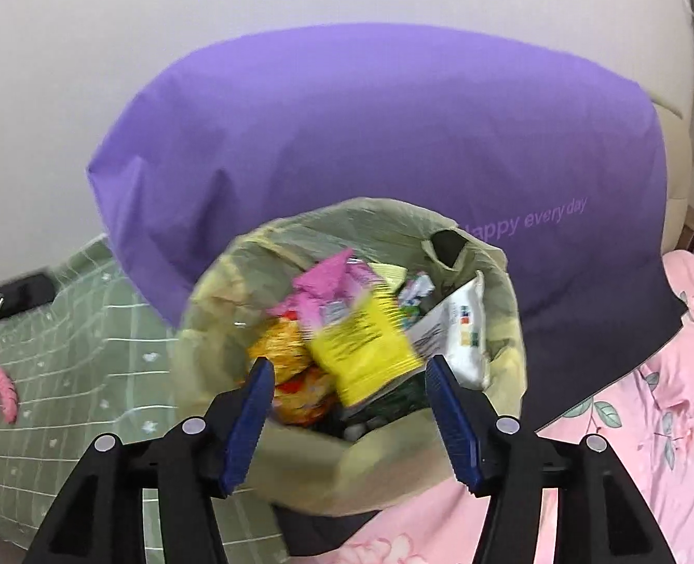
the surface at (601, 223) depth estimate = 449 millimetres
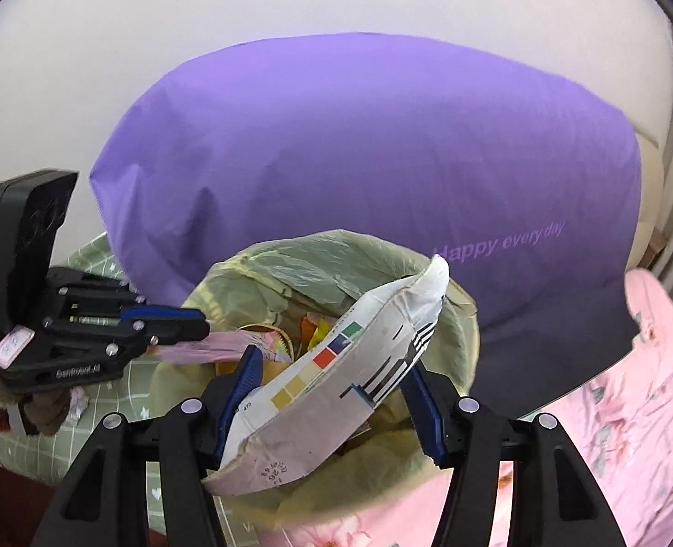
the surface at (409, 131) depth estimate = 267 millimetres
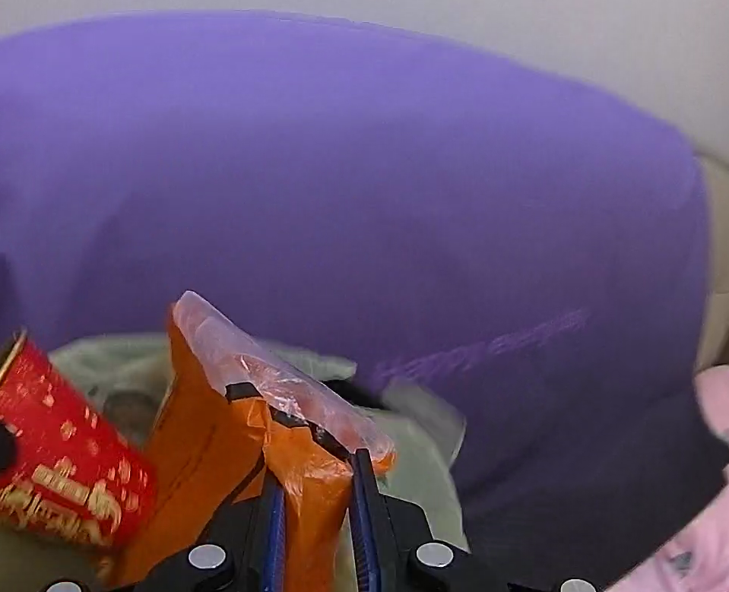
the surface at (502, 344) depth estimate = 431 millimetres
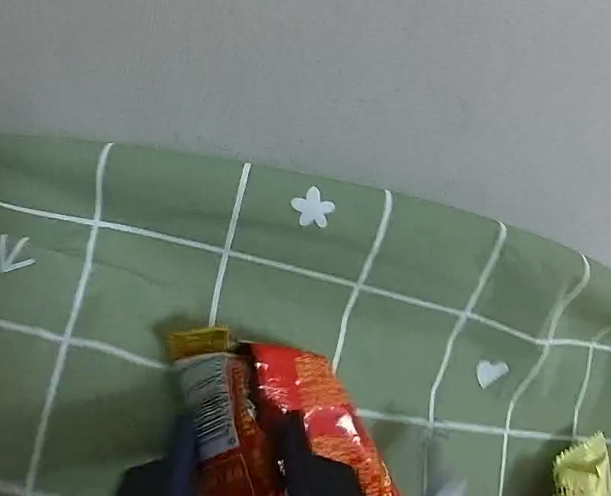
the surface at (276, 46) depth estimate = 127 millimetres
